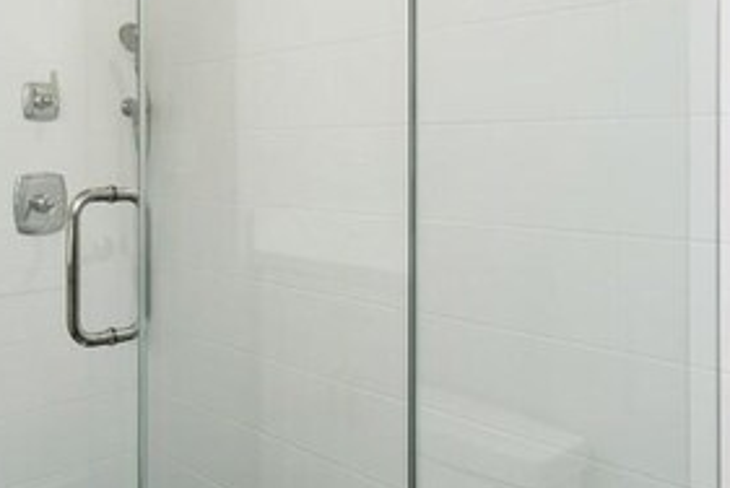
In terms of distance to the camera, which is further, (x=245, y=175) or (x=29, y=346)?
(x=29, y=346)

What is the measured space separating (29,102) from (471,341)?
3.35 feet

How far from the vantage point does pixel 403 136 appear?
1.27m

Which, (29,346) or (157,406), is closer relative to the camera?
(157,406)

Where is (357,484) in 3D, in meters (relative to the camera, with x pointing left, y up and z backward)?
(0.03, -0.42, -1.43)

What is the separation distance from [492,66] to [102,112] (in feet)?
2.37

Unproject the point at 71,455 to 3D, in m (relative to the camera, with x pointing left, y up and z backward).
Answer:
(0.63, -0.45, -1.59)

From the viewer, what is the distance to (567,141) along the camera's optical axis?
1.37 m

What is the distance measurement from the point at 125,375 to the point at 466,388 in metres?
0.59

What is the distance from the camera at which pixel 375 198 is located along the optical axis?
133 cm

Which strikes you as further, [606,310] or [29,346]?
[29,346]

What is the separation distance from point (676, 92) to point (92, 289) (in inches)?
42.5

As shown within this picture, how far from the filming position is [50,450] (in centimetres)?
165

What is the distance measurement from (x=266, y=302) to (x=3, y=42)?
85 centimetres

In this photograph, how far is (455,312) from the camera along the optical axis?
1319mm

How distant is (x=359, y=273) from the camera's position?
1.37 meters

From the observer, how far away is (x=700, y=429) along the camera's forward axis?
1.39 m

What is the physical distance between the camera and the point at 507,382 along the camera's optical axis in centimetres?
140

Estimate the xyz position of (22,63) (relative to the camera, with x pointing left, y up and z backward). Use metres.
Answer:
(0.76, 0.40, -1.53)

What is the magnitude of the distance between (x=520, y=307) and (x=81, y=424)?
91 centimetres

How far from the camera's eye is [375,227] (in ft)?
4.35
